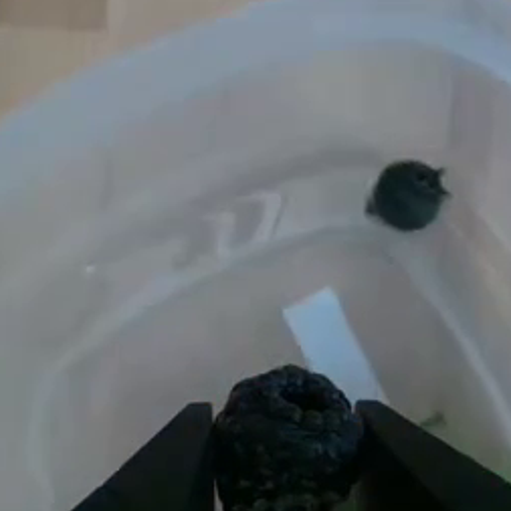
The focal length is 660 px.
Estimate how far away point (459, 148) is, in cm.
15.2
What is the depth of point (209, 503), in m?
0.088
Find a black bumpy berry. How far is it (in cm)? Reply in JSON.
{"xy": [281, 455], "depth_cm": 8.9}
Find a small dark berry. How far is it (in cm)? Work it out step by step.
Position in the image: (406, 194)
Endpoints: (377, 177), (439, 211)
Size in the image = sqrt((439 - 377)^2 + (211 - 177)^2) = 71 px
Physical size ≈ 1.5 cm
Depth = focal length * physical size / size in the image = 660 * 1.5 / 71 = 13.9 cm
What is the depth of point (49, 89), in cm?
16.0
